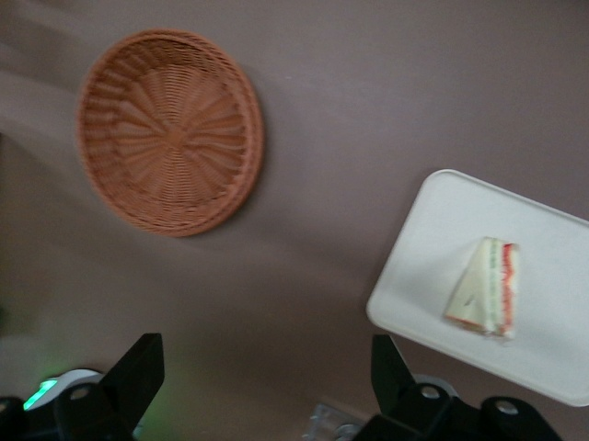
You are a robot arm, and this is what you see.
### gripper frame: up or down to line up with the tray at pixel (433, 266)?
down

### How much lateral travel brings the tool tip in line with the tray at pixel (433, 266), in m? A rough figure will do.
right: 0.22 metres

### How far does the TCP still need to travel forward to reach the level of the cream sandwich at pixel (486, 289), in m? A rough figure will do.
0.32 metres

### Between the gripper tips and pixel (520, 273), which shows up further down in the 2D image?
the gripper tips

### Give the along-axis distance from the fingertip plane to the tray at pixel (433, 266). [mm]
376 millimetres

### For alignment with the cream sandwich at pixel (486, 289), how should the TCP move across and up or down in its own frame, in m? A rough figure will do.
right: 0.28 metres and down: 0.09 metres

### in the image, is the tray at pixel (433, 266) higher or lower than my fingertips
higher

